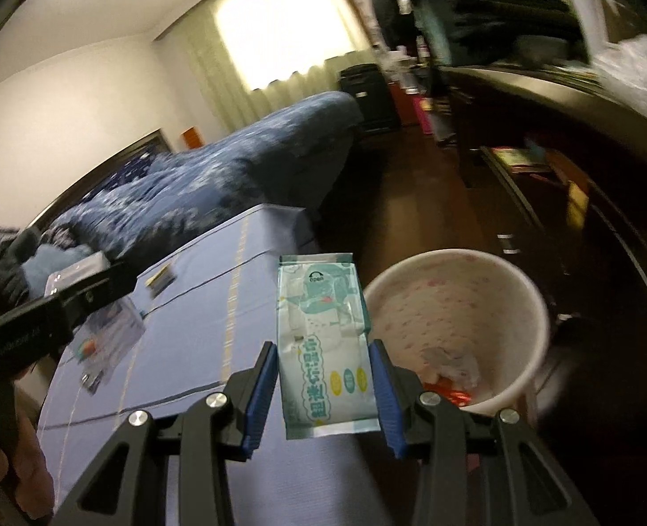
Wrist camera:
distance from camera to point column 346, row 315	12.7 cm.
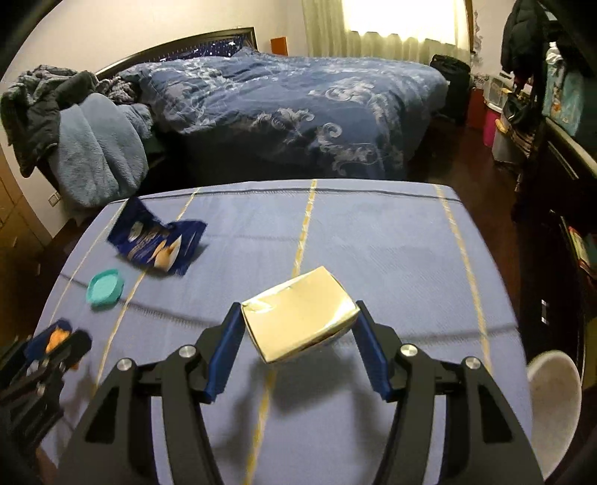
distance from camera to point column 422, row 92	49.2 cm.
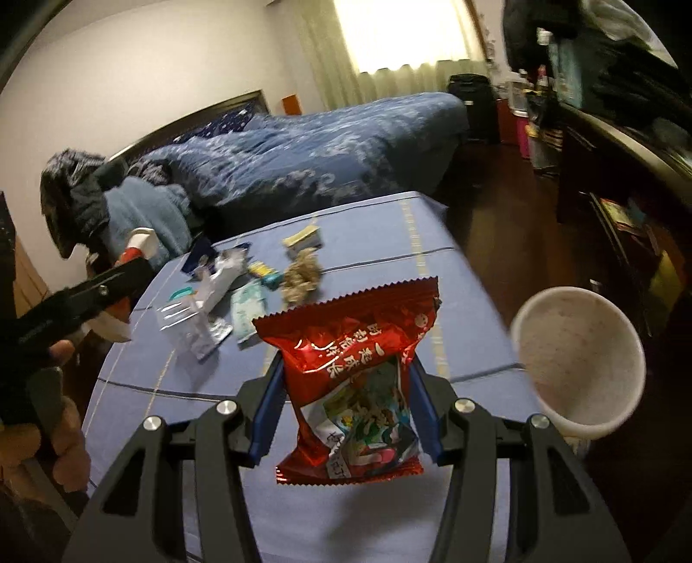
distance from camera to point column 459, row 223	124.7 cm.
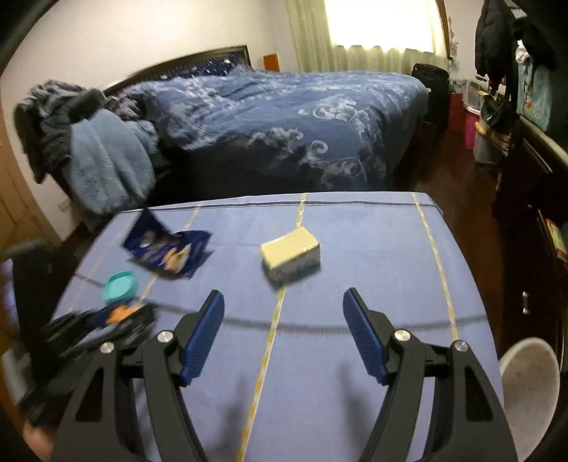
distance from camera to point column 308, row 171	36.9 cm.
